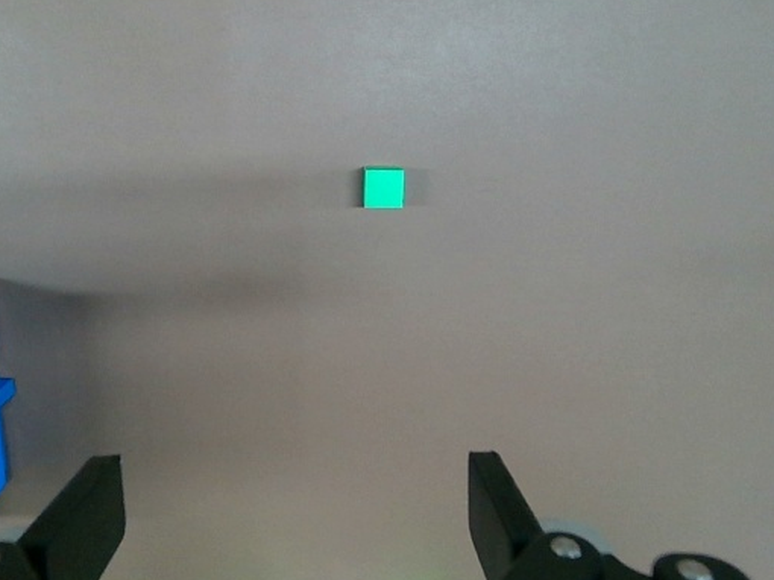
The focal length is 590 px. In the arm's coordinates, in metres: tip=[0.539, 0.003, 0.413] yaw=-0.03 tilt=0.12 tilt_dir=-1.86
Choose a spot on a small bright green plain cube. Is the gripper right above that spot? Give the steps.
Small bright green plain cube: pixel (384, 185)
Where the gripper would land: (333, 213)
Gap right in the image ≈ 0.048 m
Gap up in the image ≈ 0.029 m
Image right, in the arm's axes = (cos(yaw), sin(yaw)) = (cos(-0.03), sin(-0.03)) = (1.000, -0.030)
Image up, in the arm's axes = (-sin(yaw), cos(yaw)) = (0.030, 1.000)
Move = gap right × image right + gap up × image up = 0.048 × (1.000, -0.030) + 0.029 × (0.030, 1.000) = (0.049, 0.028) m
Target = tip + move = (0.539, 0.003) + (0.049, 0.028) = (0.588, 0.031) m
Length of the move = √(0.049² + 0.028²) = 0.056 m
Lined up (within 0.02 m)? 0.056 ≥ 0.02, so no
